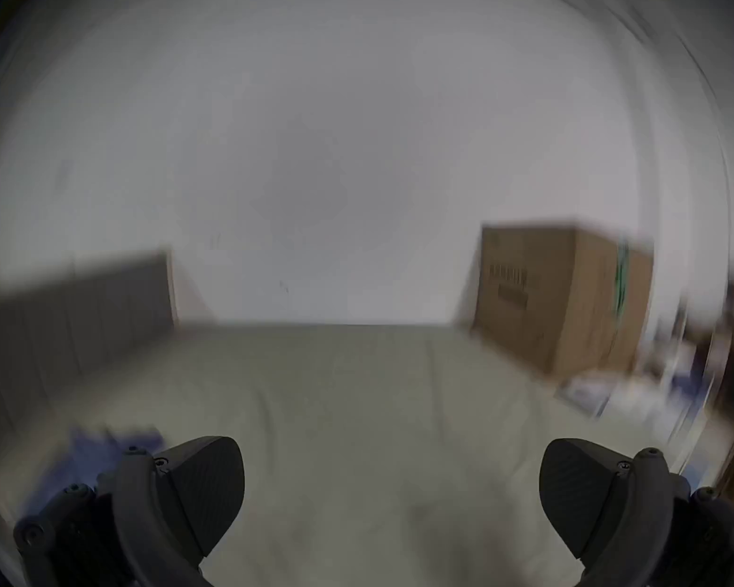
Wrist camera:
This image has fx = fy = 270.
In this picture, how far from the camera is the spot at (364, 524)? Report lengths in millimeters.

approx. 280 millimeters

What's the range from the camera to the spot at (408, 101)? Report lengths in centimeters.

approx. 101.4 centimeters

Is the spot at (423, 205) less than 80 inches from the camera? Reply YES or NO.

YES

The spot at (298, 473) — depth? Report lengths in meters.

approx. 0.353 meters

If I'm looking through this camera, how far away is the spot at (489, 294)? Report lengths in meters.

approx. 0.998 meters

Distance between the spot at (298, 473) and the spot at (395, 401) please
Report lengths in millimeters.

approx. 294 millimeters

